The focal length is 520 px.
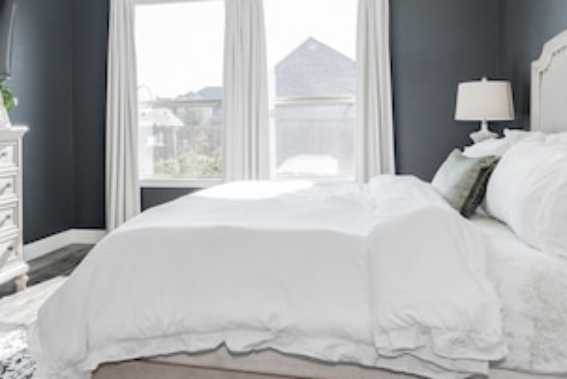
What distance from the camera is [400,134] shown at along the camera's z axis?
14.7ft

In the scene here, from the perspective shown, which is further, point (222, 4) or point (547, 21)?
point (222, 4)

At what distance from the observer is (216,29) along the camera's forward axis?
4.68 meters

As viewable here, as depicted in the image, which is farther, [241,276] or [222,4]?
[222,4]

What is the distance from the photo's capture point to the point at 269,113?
4.58 meters

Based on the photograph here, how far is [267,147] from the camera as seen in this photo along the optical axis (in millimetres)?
4578

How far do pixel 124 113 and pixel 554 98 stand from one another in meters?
3.49

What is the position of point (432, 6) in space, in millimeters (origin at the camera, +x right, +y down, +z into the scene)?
(1249, -1567, 4318)

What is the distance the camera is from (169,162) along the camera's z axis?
494 cm

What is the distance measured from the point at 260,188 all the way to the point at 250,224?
3.32 ft

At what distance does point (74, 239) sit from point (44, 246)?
0.44 metres

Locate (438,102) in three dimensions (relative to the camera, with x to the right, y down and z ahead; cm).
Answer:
(130, -77, 444)

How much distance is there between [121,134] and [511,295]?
393 centimetres

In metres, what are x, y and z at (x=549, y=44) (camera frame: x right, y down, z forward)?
(1.53, -0.86, 3.05)

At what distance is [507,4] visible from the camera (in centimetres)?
402

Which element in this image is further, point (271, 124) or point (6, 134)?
point (271, 124)

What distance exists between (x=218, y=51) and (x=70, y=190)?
1963mm

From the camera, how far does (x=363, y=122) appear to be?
4.39m

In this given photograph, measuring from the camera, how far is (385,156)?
14.4 feet

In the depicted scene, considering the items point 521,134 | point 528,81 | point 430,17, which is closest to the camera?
point 521,134

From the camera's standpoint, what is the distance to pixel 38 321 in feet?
5.84

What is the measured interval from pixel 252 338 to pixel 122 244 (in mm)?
546

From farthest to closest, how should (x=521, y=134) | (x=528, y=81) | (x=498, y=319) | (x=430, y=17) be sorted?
1. (x=430, y=17)
2. (x=528, y=81)
3. (x=521, y=134)
4. (x=498, y=319)
